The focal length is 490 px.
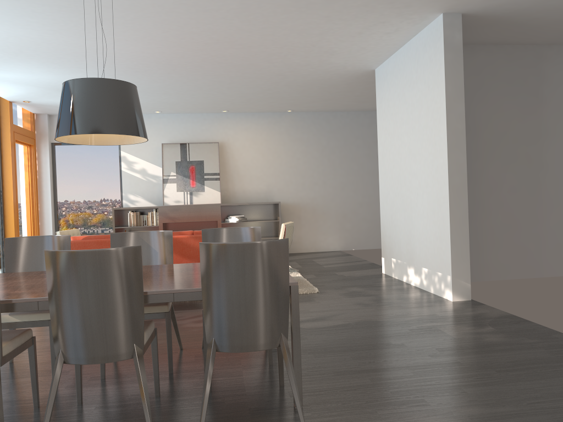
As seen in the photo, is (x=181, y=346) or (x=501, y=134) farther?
(x=501, y=134)

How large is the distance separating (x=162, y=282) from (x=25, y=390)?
1.25 m

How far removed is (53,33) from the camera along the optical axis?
216 inches

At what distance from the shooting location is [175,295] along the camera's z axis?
8.68 ft

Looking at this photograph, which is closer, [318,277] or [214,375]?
[214,375]

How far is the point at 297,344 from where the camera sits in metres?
2.72

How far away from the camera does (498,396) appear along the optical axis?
279cm

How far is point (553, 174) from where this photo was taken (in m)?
6.63

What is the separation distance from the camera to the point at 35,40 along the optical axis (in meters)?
5.67

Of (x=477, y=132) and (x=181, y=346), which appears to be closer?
(x=181, y=346)

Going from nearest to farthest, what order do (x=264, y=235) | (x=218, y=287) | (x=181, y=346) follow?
(x=218, y=287)
(x=181, y=346)
(x=264, y=235)

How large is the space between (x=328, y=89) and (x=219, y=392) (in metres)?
6.74

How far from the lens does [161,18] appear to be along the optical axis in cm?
515

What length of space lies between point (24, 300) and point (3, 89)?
6.66 m

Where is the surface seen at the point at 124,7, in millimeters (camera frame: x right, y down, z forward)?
(-1560, -1977, 4846)

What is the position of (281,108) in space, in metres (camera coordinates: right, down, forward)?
(-0.01, -2.09, 10.39)

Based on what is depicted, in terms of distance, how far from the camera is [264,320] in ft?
8.32

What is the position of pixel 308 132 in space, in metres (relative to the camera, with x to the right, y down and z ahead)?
(0.60, -1.66, 10.93)

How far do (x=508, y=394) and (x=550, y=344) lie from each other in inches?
45.3

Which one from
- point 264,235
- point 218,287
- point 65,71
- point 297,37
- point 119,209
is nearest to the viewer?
point 218,287

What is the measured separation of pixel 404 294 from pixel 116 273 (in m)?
4.18

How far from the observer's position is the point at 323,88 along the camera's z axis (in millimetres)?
8647

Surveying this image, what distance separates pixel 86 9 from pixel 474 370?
15.5 feet
